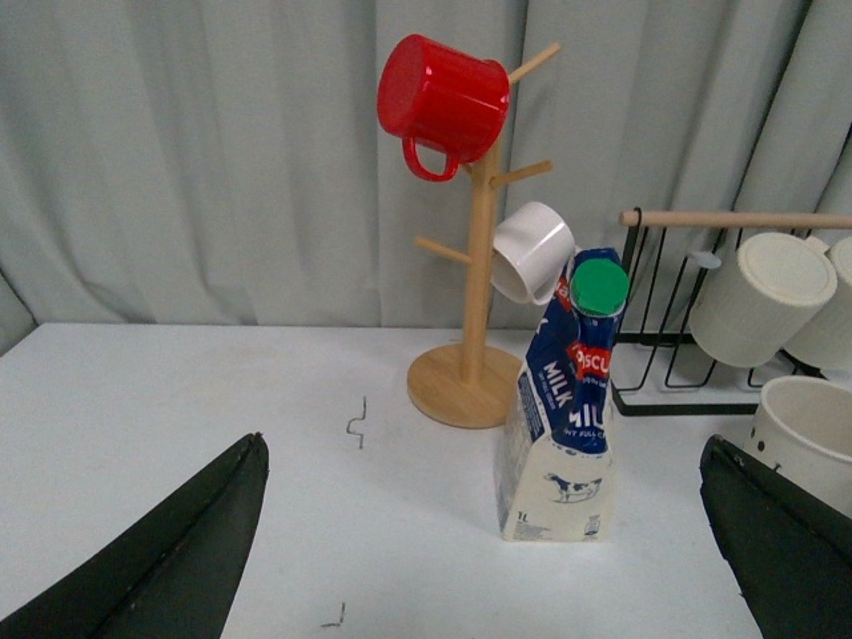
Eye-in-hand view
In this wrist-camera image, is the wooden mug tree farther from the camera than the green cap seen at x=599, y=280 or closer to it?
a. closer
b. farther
b. farther

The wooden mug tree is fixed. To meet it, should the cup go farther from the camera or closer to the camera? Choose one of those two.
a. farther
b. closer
a. farther

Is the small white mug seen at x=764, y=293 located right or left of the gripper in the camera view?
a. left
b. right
b. right

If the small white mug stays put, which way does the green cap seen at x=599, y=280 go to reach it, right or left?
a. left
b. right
b. right

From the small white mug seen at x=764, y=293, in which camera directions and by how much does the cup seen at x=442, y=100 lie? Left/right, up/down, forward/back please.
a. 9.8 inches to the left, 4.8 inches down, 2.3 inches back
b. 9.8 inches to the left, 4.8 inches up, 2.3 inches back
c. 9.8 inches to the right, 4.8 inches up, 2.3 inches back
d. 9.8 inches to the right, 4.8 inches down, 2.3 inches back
b. 9.8 inches to the left, 4.8 inches up, 2.3 inches back

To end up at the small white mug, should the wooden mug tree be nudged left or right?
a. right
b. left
a. right

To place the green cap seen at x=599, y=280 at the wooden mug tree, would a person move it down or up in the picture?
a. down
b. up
a. down

